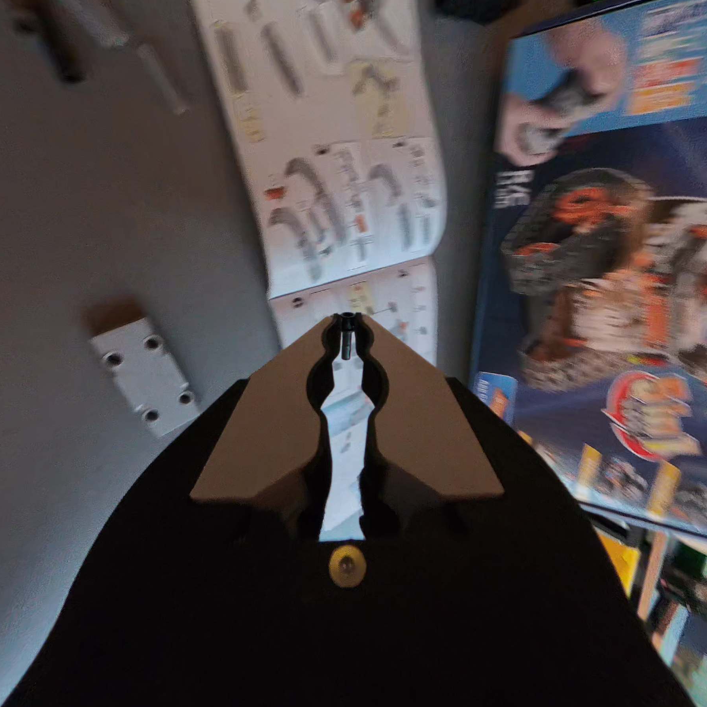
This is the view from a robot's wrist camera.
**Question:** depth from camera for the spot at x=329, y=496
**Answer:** Roughly 24.0 cm.

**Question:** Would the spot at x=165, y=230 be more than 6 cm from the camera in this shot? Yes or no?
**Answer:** yes

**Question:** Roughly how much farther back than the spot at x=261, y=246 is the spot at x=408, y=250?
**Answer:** Estimated 4.2 cm.

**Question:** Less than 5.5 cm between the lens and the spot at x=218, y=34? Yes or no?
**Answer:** no

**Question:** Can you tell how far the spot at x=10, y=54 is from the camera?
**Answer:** The depth is 10.8 cm.

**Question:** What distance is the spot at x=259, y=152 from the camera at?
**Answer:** Roughly 14.8 cm.

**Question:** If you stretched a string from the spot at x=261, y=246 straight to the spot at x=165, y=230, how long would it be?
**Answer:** About 4.5 cm.

